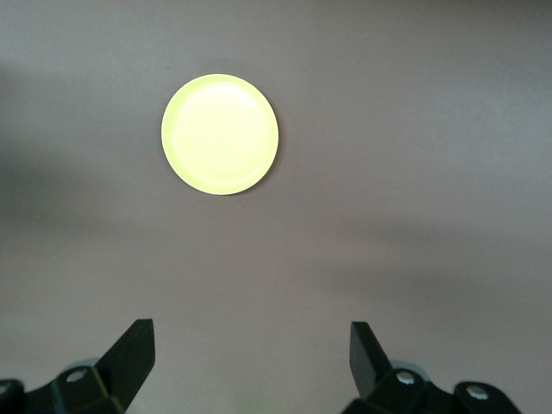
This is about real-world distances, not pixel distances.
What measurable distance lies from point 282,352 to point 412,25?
57.1 centimetres

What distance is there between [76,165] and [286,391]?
0.545 metres

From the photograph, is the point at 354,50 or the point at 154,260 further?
the point at 154,260

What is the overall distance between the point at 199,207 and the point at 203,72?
212mm

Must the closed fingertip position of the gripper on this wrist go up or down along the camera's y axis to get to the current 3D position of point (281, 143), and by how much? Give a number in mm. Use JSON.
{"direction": "up", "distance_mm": 162}

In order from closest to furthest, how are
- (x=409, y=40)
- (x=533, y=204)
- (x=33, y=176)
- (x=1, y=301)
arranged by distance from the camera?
(x=409, y=40), (x=533, y=204), (x=33, y=176), (x=1, y=301)

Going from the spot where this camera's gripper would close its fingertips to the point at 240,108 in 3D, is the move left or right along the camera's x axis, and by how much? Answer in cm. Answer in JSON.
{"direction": "left", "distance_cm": 4.8}

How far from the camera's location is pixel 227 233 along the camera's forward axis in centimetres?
56.1

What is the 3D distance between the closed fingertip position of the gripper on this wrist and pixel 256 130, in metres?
0.398

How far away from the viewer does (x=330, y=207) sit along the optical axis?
1.778 ft

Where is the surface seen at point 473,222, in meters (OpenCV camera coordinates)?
(0.313, 0.022, 0.533)

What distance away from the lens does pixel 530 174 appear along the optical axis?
1.686 feet

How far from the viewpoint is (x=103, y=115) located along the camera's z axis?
21.03 inches

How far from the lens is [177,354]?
2.011ft

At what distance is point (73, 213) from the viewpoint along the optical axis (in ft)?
1.871

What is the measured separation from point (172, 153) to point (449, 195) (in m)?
0.444

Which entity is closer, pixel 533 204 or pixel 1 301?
pixel 533 204

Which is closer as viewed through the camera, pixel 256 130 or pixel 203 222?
pixel 256 130

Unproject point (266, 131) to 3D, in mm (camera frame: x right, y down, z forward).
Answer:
(-17, -119, 516)

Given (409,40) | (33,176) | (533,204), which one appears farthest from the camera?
(33,176)

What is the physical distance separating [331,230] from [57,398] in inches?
18.82

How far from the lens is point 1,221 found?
1.906ft

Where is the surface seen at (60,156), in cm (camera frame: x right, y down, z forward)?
(-36.2, -8.6, 55.2)

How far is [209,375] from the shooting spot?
61.8 centimetres

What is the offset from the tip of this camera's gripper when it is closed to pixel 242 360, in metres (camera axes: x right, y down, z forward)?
(-0.054, 0.218, 0.443)

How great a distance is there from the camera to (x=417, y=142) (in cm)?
51.4

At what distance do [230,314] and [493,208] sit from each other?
0.471 meters
